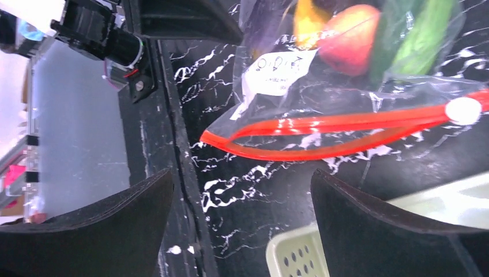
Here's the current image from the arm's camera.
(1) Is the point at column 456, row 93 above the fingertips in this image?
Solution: yes
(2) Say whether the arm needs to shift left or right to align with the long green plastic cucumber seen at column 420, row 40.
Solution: right
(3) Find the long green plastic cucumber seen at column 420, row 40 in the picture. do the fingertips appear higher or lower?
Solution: lower
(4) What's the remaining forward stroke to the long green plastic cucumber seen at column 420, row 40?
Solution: about 127 millimeters
